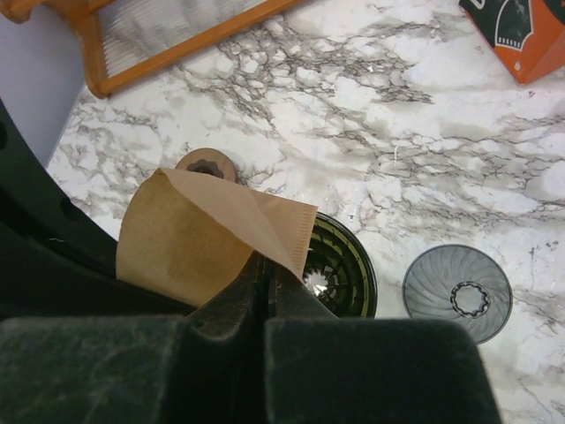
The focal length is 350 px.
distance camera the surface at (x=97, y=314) 10.9cm, roughly.
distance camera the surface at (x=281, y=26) 49.8cm, roughly.
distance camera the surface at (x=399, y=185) 41.4cm, roughly.
